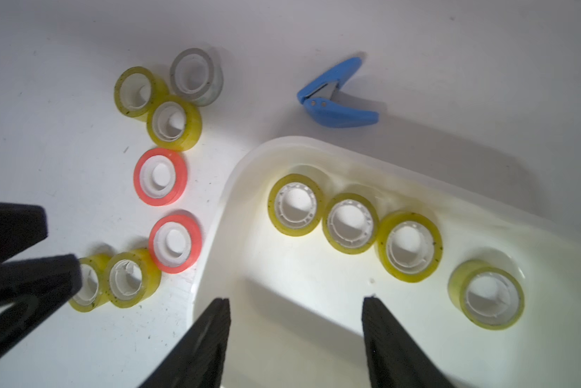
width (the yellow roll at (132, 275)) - 5.1 cm
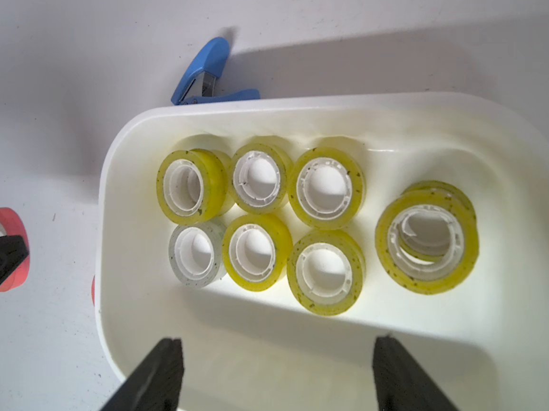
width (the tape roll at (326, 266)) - 4.9 cm
